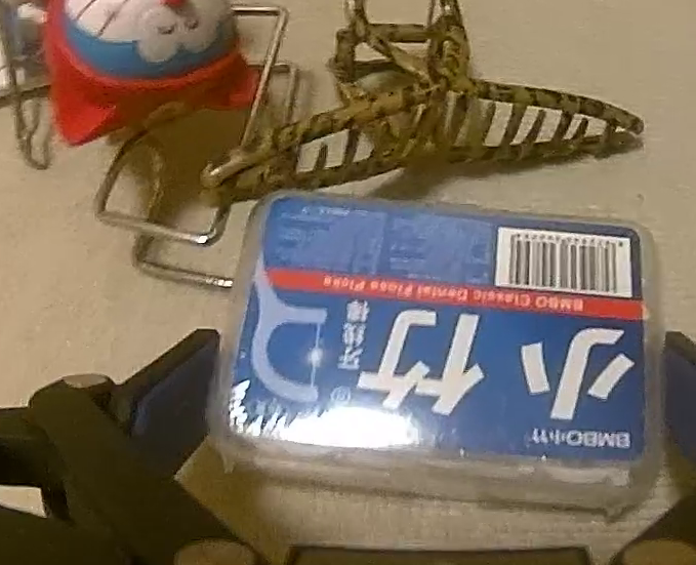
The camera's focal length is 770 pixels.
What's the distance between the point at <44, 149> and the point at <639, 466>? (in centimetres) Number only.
17.3

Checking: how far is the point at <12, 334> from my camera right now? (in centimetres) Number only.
18.1

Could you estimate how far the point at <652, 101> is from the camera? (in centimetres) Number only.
19.4

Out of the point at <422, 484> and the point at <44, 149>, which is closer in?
point at <422, 484>

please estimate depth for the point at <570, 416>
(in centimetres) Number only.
13.0

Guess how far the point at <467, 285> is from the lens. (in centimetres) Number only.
14.2

